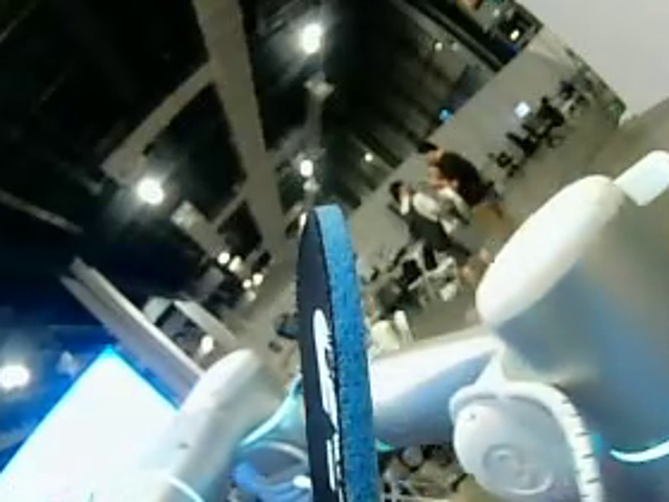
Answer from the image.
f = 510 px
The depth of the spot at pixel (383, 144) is 7.95 m.
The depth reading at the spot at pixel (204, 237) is 7.36 m.
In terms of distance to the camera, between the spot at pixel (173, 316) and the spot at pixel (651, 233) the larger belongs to the spot at pixel (173, 316).
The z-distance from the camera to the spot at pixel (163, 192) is 6.84 m.
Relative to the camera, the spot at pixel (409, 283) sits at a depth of 6.75 m.
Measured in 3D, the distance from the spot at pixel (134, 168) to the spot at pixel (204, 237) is 1.62 m.
